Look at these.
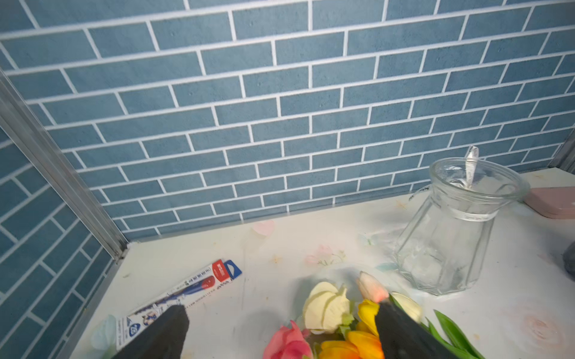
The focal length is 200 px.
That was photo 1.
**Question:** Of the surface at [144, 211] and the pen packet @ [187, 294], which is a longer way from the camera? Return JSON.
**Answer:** {"result": "surface at [144, 211]"}

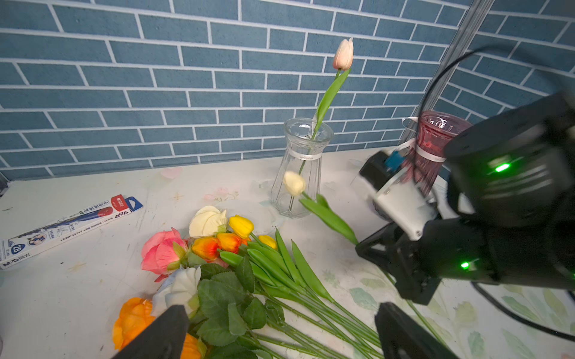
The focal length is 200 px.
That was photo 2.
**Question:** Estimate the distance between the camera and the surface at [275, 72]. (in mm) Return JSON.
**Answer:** {"result_mm": 500}

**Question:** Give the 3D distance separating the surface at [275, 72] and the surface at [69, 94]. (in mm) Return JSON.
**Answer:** {"result_mm": 423}

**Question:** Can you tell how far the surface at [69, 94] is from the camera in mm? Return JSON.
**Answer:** {"result_mm": 391}

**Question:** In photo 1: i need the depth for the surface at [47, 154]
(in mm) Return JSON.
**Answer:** {"result_mm": 343}

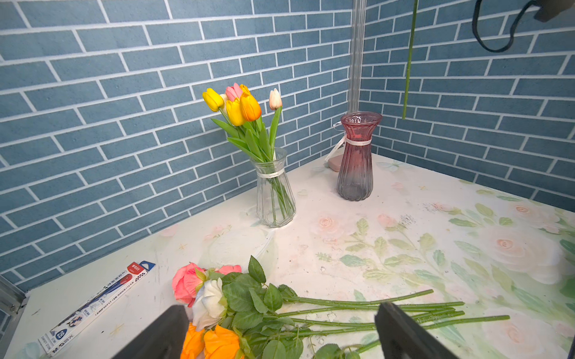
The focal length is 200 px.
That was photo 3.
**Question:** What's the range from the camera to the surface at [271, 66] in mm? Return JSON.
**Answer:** {"result_mm": 639}

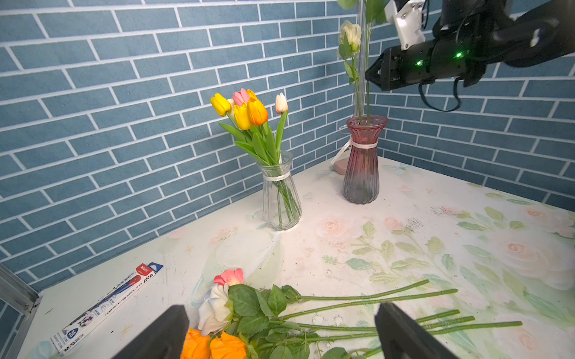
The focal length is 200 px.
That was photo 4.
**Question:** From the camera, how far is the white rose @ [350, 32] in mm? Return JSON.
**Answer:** {"result_mm": 524}

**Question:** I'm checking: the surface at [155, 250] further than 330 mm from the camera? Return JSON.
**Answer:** {"result": true}

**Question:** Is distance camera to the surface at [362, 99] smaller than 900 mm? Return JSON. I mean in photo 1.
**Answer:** {"result": true}

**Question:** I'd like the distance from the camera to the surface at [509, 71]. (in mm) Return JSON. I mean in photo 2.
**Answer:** {"result_mm": 513}

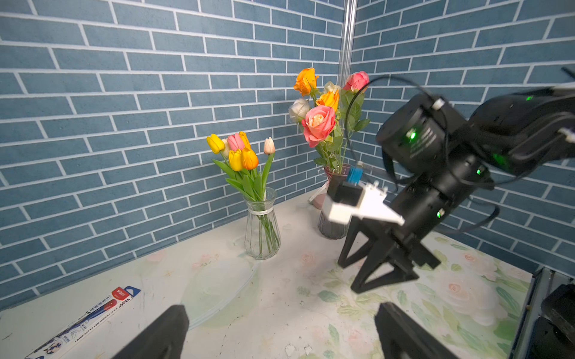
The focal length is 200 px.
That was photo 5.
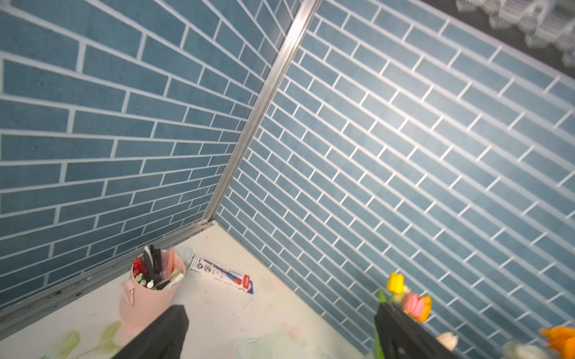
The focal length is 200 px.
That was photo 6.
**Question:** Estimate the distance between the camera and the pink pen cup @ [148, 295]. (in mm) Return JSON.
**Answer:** {"result_mm": 360}

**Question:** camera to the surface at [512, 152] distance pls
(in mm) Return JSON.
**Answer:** {"result_mm": 463}

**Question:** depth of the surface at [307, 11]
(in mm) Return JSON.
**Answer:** {"result_mm": 516}

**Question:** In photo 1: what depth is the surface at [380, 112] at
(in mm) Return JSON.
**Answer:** {"result_mm": 418}

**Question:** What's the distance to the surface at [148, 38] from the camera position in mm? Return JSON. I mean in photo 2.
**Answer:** {"result_mm": 381}

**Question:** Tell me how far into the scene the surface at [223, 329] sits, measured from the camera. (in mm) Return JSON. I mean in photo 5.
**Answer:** {"result_mm": 418}

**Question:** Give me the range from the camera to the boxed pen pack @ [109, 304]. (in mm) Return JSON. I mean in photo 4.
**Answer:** {"result_mm": 421}

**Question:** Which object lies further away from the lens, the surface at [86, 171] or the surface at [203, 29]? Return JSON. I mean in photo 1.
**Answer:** {"result": "surface at [86, 171]"}

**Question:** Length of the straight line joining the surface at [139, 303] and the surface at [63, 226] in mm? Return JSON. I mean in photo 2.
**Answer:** {"result_mm": 237}

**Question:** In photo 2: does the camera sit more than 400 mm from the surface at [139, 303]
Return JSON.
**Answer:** {"result": false}

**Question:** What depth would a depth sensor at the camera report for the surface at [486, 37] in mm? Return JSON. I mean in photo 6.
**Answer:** {"result_mm": 430}

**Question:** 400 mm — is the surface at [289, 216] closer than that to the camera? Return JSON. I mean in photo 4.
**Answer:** {"result": false}

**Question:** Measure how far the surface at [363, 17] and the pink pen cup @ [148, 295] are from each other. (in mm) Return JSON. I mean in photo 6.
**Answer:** {"result_mm": 728}

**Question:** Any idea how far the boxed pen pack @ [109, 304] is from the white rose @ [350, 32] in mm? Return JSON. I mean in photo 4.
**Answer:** {"result_mm": 823}

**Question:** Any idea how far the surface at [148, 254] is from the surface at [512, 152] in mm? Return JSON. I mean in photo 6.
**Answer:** {"result_mm": 812}

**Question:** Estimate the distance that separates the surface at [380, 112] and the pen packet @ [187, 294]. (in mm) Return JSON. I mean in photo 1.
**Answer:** {"result_mm": 497}

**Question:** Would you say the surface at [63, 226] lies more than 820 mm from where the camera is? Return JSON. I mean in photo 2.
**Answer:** {"result": false}

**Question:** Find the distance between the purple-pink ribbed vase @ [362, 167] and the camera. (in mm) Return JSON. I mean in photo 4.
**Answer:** {"result_mm": 550}

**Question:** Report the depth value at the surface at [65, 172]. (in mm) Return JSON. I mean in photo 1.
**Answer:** {"result_mm": 372}

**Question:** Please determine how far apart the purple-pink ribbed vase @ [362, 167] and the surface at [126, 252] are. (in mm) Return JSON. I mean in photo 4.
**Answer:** {"result_mm": 681}

